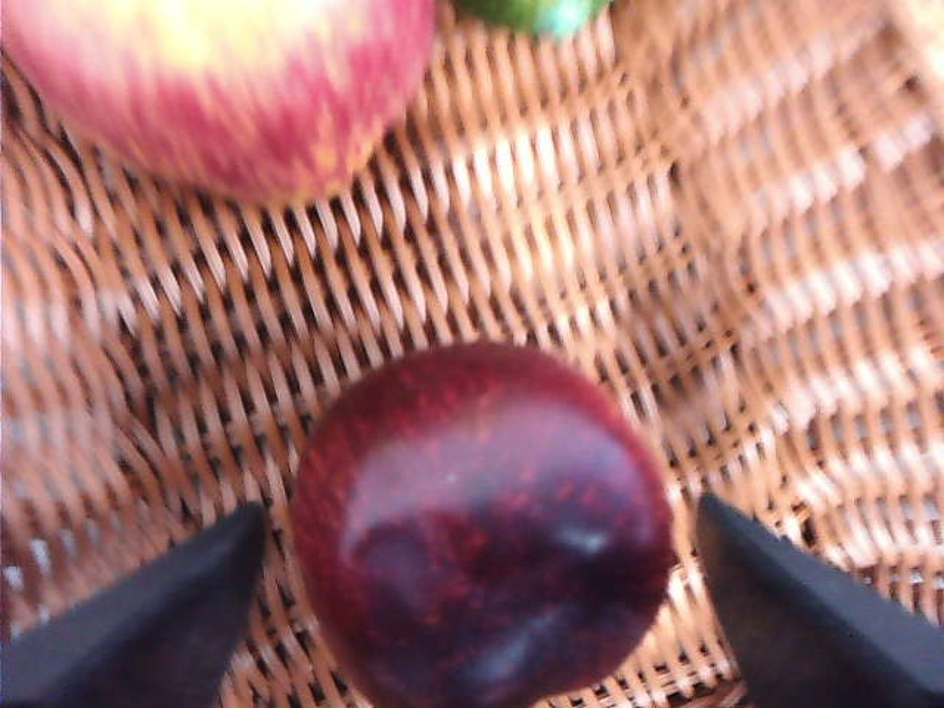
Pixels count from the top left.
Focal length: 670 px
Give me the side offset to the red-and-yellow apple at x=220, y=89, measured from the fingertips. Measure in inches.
left 1.5 inches
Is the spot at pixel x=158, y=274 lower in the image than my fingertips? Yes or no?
no
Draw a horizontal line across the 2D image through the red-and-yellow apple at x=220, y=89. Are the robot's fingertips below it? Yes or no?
yes
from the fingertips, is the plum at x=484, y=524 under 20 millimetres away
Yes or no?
no
